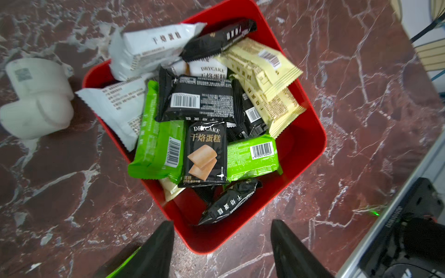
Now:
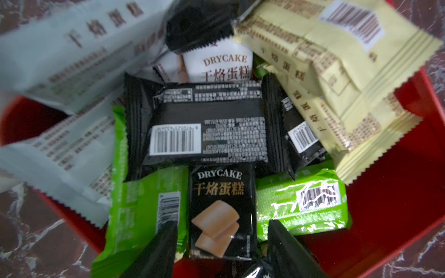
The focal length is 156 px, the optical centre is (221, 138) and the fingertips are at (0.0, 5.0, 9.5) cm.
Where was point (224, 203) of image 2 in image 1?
[208, 146]
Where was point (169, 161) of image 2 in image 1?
[181, 112]
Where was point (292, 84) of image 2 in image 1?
[246, 83]
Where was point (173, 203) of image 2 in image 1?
[176, 146]
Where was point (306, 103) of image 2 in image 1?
[253, 94]
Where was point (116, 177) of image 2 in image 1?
[147, 119]
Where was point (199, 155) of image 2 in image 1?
[198, 109]
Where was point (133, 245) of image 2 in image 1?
[154, 160]
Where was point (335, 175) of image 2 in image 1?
[270, 137]
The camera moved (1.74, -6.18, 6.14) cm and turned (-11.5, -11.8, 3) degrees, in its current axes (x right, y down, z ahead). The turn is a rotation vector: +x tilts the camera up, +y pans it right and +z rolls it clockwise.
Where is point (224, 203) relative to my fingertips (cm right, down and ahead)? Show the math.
In image 1: (208, 146)
Lens distortion: small
Corrected for the turn = (208, 146) rotated by (11.5, 11.8, -3) degrees = (240, 114)
Shift in y = 114 - 203 = -89 px
Pixels from centre = 114 - 138 = -24 px
Depth = (focal length * move down - pixels from centre * move ahead) / shift = (156 * (-6.18) - (-24) * 6.14) / (-89) = (-964.08 - (-147.36)) / (-89) = -816.72 / (-89) = 9.2 cm
Right of the camera: about 0.1 cm
Down from the camera: about 3.6 cm
From the fingertips = (right, down, depth) - fingertips = (0.1, 3.6, 9.2) - (0.0, 5.0, 9.5) = (0.1, -1.4, -0.3) cm
Would the fingertips close on that exact spot? maybe
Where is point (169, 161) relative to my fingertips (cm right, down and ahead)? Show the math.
In image 1: (181, 112)
Lens distortion: small
Corrected for the turn = (181, 112) rotated by (11.5, 11.8, -3) degrees = (211, 81)
Shift in y = 81 - 161 = -80 px
Pixels from centre = 81 - 138 = -57 px
Depth = (focal length * move down - pixels from centre * move ahead) / shift = (156 * (-6.18) - (-57) * 6.14) / (-80) = (-964.08 - (-349.98)) / (-80) = -614.1 / (-80) = 7.7 cm
Right of the camera = (x - centre x) * depth / focal length = (169 - 221) * 7.7 / 156 = -2.6 cm
Down from the camera = (y - centre y) * depth / focal length = (161 - 138) * 7.7 / 156 = 1.1 cm
From the fingertips = (right, down, depth) - fingertips = (-2.6, 1.1, 7.7) - (0.0, 5.0, 9.5) = (-2.6, -3.9, -1.8) cm
Would the fingertips close on that exact spot? no
